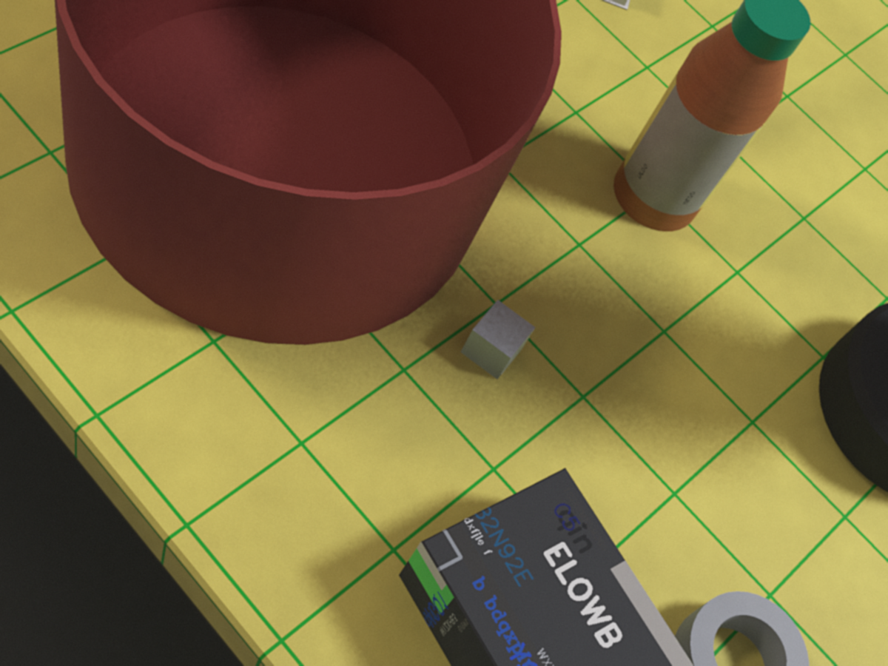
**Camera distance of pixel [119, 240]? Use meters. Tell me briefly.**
Relative to the camera, pixel [119, 240] sits at a depth of 0.512m.

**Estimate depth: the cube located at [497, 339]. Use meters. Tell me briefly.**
From where the picture was taken, the cube located at [497, 339] is about 0.542m away.

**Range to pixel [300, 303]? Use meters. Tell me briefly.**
From where the picture was taken, pixel [300, 303] is about 0.507m away.

